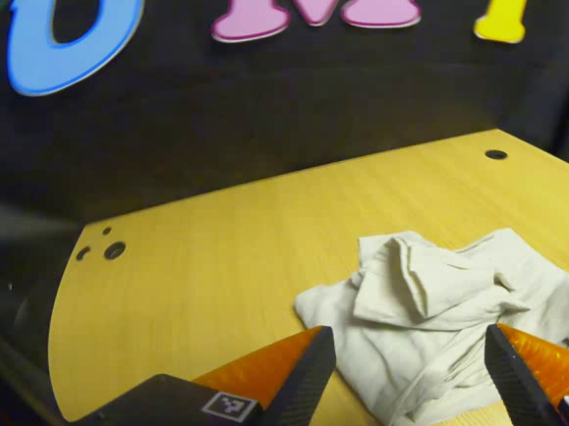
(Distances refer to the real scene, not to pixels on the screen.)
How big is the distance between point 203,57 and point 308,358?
41.5 cm

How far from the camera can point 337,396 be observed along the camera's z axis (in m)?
0.26

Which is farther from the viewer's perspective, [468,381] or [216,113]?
[216,113]

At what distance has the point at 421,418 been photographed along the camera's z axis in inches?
7.93

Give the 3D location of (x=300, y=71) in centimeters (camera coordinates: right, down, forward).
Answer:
(0.9, -23.3, 42.4)

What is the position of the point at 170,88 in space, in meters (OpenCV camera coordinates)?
(-0.178, -0.185, 0.399)

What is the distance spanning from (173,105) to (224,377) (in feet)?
1.39

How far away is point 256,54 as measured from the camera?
391 mm

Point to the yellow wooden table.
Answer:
(221, 274)

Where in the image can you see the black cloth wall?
(369,107)

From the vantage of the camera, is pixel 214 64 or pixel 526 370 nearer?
pixel 526 370

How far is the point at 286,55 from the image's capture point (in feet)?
1.31

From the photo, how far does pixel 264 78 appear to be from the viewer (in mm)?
424

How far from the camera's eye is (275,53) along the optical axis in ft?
1.29

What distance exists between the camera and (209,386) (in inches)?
3.48

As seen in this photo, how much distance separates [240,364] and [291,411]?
0.107 ft

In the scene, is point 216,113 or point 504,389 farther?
point 216,113

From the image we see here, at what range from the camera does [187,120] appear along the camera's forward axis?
0.45 metres

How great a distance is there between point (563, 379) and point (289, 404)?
8.6 cm
